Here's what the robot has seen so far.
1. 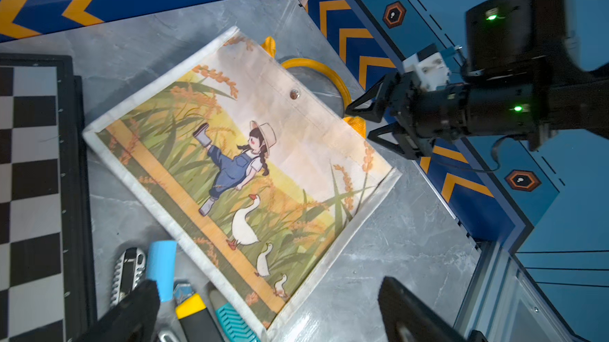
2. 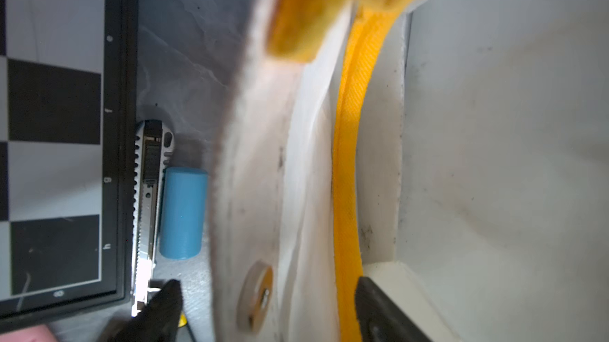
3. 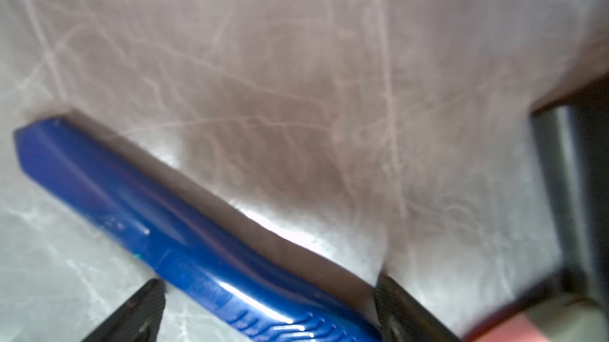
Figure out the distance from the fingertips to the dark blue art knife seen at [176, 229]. 4.7 centimeters.
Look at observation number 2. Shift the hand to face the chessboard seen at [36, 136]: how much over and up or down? 11.4 centimeters left, then 4.7 centimeters up.
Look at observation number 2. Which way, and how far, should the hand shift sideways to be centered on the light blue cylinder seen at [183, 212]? 6.1 centimeters left.
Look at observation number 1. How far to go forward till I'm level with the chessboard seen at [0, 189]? 11.8 centimeters.
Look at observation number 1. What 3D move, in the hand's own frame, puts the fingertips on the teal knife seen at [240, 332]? 3.7 centimeters left, then 20.4 centimeters down, then 9.4 centimeters forward.
